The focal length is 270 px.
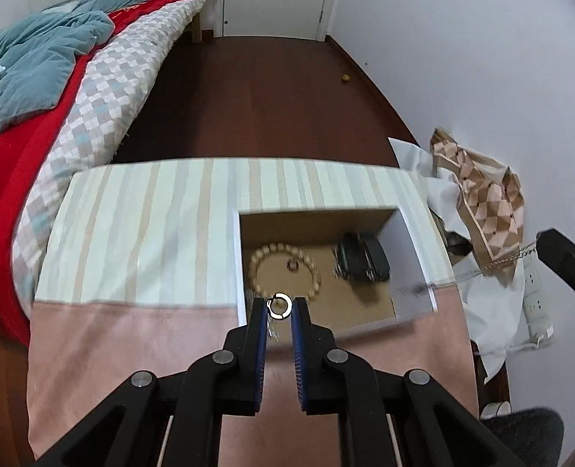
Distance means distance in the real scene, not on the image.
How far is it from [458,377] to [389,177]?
308mm

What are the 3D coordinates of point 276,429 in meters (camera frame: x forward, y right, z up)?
(0.201, -0.009, -0.185)

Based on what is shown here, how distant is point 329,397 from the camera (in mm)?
68

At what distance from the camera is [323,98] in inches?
50.42

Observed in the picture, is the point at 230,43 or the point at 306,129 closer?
the point at 306,129

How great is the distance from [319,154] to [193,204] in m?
0.826

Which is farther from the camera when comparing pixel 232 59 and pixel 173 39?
pixel 232 59

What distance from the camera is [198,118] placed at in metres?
1.058

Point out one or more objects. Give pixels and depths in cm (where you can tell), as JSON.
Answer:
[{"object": "beige beaded bracelet", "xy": [284, 267]}, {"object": "tabletop", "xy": [137, 237], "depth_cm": 27.5}, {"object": "small silver open-ended ring", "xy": [278, 304]}]

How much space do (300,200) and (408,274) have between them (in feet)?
0.533

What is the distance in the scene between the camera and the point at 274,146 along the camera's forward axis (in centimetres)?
102.6

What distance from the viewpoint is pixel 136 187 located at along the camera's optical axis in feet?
1.017

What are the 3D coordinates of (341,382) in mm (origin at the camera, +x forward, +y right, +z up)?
(73, 17, -47)

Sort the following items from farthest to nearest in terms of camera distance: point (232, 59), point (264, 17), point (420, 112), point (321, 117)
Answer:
point (264, 17), point (232, 59), point (321, 117), point (420, 112)

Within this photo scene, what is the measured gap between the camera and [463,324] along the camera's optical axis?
0.924ft

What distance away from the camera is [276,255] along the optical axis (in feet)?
0.955

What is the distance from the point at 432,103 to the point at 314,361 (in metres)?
1.197

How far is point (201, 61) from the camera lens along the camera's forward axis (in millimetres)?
1367
